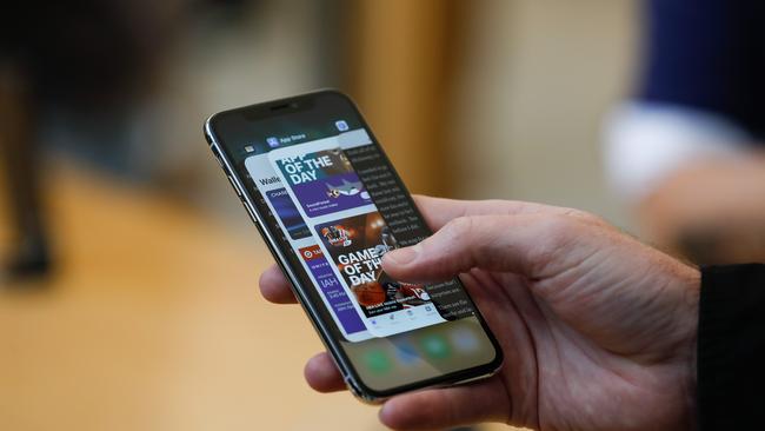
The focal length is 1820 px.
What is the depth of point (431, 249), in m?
0.80
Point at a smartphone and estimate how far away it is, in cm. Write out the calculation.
Location: (348, 244)
Opposite edges: (254, 105), (445, 385)
Span in the image = sqrt((445 - 254)**2 + (385 - 105)**2) = 339 px
True span ~ 15.3 cm
Depth = focal length * true span / span in the image = 1820 * 15.3 / 339 = 82.1 cm
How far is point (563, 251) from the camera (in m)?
0.81
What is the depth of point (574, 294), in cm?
82.0
